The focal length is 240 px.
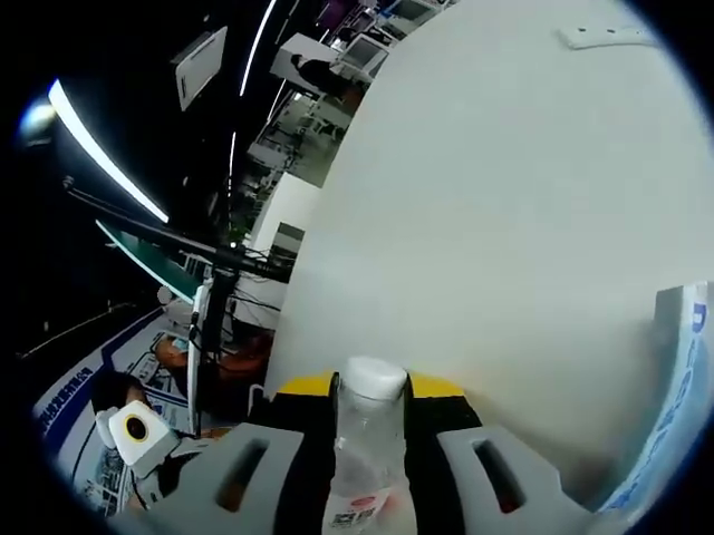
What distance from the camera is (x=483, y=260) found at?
116 millimetres

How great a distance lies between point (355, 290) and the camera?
8.49 inches

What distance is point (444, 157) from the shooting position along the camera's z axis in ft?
0.55

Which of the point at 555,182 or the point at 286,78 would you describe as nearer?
the point at 555,182

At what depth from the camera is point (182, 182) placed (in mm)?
3317

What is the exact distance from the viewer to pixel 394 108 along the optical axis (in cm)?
29.0

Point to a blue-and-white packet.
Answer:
[683,390]

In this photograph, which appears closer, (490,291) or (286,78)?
(490,291)

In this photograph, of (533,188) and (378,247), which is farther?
(378,247)

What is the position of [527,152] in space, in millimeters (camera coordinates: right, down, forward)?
(95, -72, 104)

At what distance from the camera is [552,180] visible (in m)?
0.09

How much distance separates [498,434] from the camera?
0.165 feet

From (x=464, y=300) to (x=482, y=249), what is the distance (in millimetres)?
30

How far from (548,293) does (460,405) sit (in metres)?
0.06

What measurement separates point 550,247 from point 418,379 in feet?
0.29

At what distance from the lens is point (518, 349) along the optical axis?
0.280ft

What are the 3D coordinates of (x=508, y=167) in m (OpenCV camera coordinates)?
(0.085, -0.063, 0.115)

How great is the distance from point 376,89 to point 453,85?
1.088 feet
